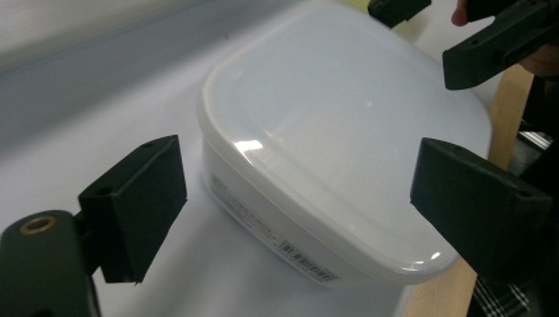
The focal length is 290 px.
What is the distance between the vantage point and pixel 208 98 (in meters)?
0.104

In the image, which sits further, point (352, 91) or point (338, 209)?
point (352, 91)

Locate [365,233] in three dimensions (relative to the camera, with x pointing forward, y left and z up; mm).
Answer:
(95, -29, -25)

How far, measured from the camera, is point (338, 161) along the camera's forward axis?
4.22 inches

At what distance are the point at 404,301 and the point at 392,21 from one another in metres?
0.175

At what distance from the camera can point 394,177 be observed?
0.368 feet

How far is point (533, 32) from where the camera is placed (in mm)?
119

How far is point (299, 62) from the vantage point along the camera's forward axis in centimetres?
12.9

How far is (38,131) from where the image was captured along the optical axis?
144 millimetres

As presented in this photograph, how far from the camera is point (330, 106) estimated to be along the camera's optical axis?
0.121m

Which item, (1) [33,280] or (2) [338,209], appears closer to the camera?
(1) [33,280]

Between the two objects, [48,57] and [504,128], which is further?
[504,128]

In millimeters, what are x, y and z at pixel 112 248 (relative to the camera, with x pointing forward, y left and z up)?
(61, 36, -19)

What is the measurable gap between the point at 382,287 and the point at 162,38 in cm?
21.0

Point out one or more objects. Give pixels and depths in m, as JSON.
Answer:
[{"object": "container", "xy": [330, 139], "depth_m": 0.112}]

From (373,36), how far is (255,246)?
0.430 feet

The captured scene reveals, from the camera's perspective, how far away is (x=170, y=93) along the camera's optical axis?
7.05 inches
